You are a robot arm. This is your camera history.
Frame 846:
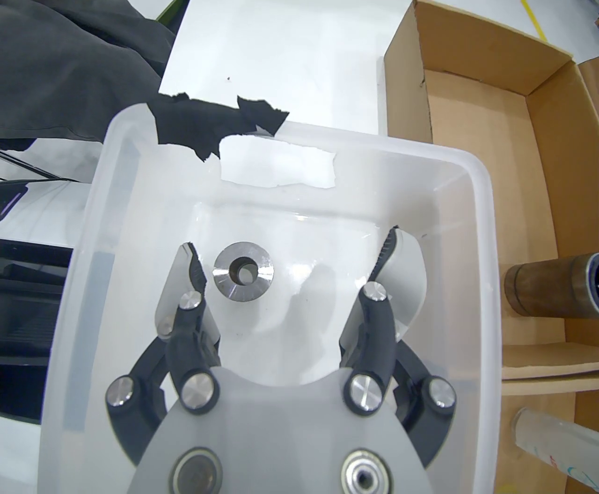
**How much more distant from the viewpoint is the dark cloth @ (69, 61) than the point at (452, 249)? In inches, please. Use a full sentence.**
Subtracting the depth of the point at (452, 249) from that of the dark cloth @ (69, 61) gives 5.4 in.

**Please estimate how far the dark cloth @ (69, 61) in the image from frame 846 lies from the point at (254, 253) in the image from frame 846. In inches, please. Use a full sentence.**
A string stretched from the dark cloth @ (69, 61) in the image from frame 846 to the point at (254, 253) in the image from frame 846 would measure 15.0 in.

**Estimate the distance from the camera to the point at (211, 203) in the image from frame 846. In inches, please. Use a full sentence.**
The point at (211, 203) in the image from frame 846 lies at roughly 7.8 in from the camera.

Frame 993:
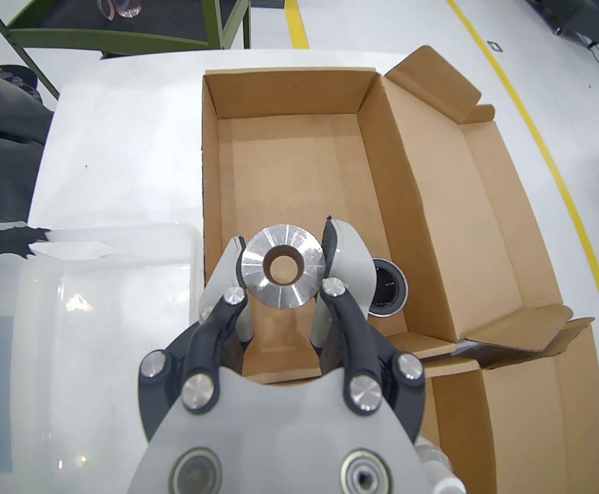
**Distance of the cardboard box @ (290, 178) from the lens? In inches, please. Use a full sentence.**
The depth of the cardboard box @ (290, 178) is 11.5 in.

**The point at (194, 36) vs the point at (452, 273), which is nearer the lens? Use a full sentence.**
Of the point at (194, 36) and the point at (452, 273), nearest the camera position is the point at (452, 273).

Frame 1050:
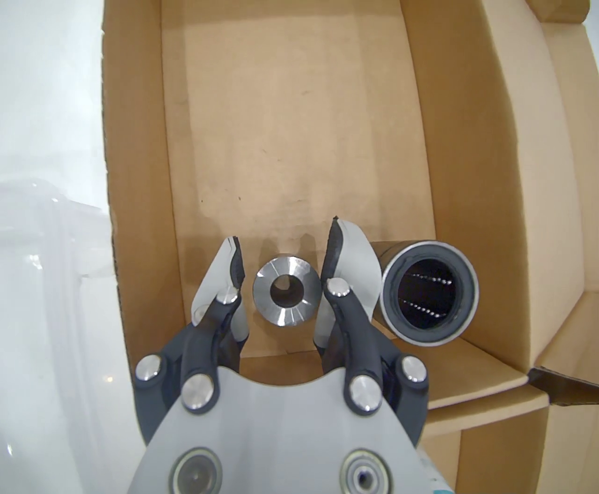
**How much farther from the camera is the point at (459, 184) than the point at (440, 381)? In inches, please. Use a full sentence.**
The additional distance from the camera to the point at (459, 184), beyond the point at (440, 381), is 1.2 in.

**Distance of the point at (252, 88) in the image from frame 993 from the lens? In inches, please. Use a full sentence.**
The point at (252, 88) in the image from frame 993 appears at a camera distance of 10.8 in.

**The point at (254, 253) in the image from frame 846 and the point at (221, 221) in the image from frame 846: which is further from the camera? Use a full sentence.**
Between the point at (254, 253) in the image from frame 846 and the point at (221, 221) in the image from frame 846, the one lying at greater depth is the point at (221, 221) in the image from frame 846.

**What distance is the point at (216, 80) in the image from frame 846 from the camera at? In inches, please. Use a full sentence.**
The distance between the lens and the point at (216, 80) in the image from frame 846 is 9.1 in.

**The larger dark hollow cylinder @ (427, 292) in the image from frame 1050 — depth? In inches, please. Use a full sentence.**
The camera sees the larger dark hollow cylinder @ (427, 292) in the image from frame 1050 at a depth of 4.9 in.

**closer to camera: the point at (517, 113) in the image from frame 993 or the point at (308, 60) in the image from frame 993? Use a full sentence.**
When the point at (517, 113) in the image from frame 993 and the point at (308, 60) in the image from frame 993 are compared by distance to the camera, the closer is the point at (308, 60) in the image from frame 993.

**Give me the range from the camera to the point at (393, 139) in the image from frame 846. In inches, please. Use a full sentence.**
The point at (393, 139) in the image from frame 846 appears at a camera distance of 4.6 in.

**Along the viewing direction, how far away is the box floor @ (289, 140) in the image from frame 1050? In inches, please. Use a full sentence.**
Along the camera's viewing axis, the box floor @ (289, 140) in the image from frame 1050 is 6.7 in out.

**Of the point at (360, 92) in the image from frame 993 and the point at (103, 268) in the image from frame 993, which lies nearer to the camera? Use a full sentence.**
Between the point at (360, 92) in the image from frame 993 and the point at (103, 268) in the image from frame 993, the lens is nearest to the point at (103, 268) in the image from frame 993.

